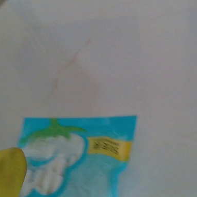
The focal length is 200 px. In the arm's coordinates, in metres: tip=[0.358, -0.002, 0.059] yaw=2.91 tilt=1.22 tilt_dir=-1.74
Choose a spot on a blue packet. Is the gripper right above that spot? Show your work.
Blue packet: pixel (77, 160)
Where the gripper would land: (138, 190)
Offset right in the picture ≈ -0.037 m
Offset up in the picture ≈ 0.014 m
Picture right, in the arm's axes = (cos(yaw), sin(yaw)) = (cos(2.91), sin(2.91)) = (-0.973, 0.230)
Picture up, in the arm's axes = (-sin(yaw), cos(yaw)) = (-0.230, -0.973)
Move = offset right * picture right + offset up * picture up = -0.037 * (-0.973, 0.230) + 0.014 * (-0.230, -0.973) = (0.033, -0.022) m
Target = tip + move = (0.358, -0.002) + (0.033, -0.022) = (0.391, -0.024) m
Distance to move = sqrt(0.033^2 + (-0.022)^2) = 0.040 m
Lined up (within 0.02 m)? 0.040 >= 0.02, so no
